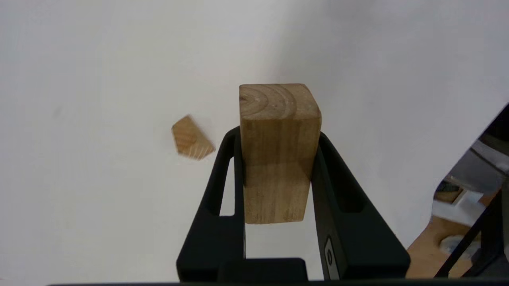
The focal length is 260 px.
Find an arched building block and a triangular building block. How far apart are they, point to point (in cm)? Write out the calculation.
Arched building block: at (278, 151), depth ≈ 9.9 cm
Triangular building block: at (191, 138), depth ≈ 25.9 cm
Offset in the image plane ≈ 7.6 cm
Depth offset = 25.9 - 9.9 = 16.0 cm
Straight-line distance = √(offset in the image plane² + depth offset²) = √(7.6² + 16.0²) = 17.7 cm
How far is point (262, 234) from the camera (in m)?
0.329
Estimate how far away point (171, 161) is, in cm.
29.2
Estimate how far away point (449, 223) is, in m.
1.104
